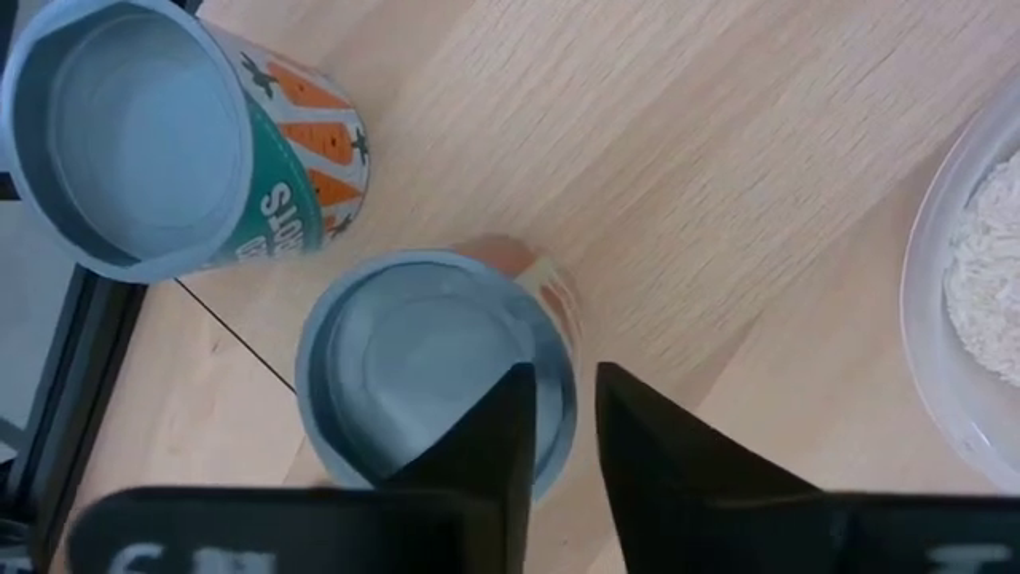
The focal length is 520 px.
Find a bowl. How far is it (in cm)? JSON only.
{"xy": [972, 401], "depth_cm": 17.6}
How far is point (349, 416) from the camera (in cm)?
12.4
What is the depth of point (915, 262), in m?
0.169
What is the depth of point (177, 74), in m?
0.112
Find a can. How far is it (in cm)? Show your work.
Location: (426, 321)
Opposite edges: (297, 358), (572, 369)
Apparent size = sqrt((572 - 297)**2 + (369 - 358)**2) = 275 px
True size ~ 6.1 cm
Distance from the camera = focal length * true size / apparent size = 520 * 6.1 / 275 = 11.5 cm
